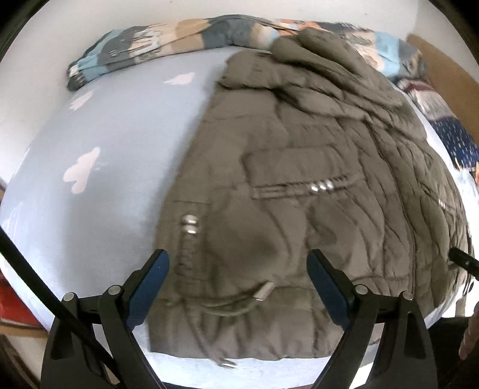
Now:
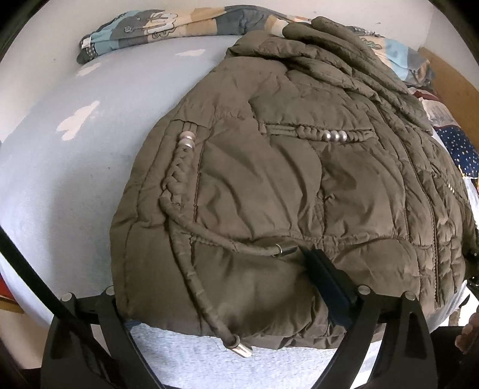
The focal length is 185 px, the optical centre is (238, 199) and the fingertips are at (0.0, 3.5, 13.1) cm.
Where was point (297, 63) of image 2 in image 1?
[287, 94]
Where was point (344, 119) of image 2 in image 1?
[330, 164]
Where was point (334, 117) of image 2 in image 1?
[321, 164]
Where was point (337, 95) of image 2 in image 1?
[326, 129]
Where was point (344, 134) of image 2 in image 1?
[330, 184]
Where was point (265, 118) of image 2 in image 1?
[256, 180]
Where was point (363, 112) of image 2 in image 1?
[351, 145]
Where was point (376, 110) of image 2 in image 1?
[367, 133]
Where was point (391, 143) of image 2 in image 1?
[377, 179]
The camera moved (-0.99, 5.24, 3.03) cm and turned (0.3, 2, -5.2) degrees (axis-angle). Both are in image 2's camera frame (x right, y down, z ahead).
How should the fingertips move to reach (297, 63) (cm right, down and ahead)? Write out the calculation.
In image 1: (287, 94)
Lens distortion: too large to triangulate
Depth: about 20.7 cm
Right of the camera: about 8.6 cm
Down from the camera: about -20.0 cm
From the fingertips = (right, down, depth) - fingertips = (8.6, -20.0, 20.7) - (0.0, 3.5, 13.1) = (8.6, -23.5, 7.6) cm
Would the fingertips close on that exact spot? no
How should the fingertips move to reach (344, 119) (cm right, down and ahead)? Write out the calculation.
In image 1: (330, 164)
Lens distortion: too large to triangulate
Depth: about 15.0 cm
Right of the camera: about 10.6 cm
Down from the camera: about -8.0 cm
From the fingertips = (right, down, depth) - fingertips = (10.6, -8.0, 15.0) - (0.0, 3.5, 13.1) = (10.6, -11.5, 1.9) cm
Would the fingertips close on that exact spot? no
